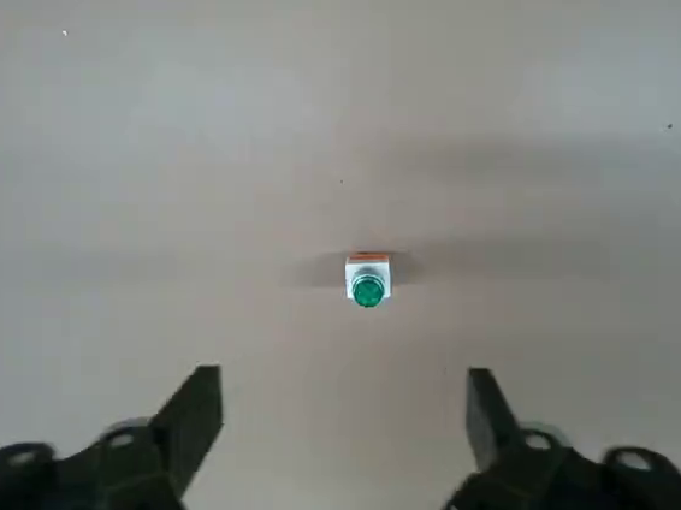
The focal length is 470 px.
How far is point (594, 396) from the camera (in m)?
0.46
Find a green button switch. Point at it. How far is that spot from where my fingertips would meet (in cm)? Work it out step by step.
Where the fingertips would meet: at (346, 379), depth ≈ 15.6 cm
Green button switch: at (367, 286), depth ≈ 37.0 cm
Forward = object depth - fingertip depth = 37.0 - 15.6 = 21.4 cm
Right of the fingertips ≈ 0.5 cm
Down from the fingertips ≈ -0.4 cm
Total distance = √(forward² + right² + down²) = √(21.4² + 0.5² + (-0.4)²) = 21.4 cm
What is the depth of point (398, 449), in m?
0.47
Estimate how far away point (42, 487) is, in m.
0.09
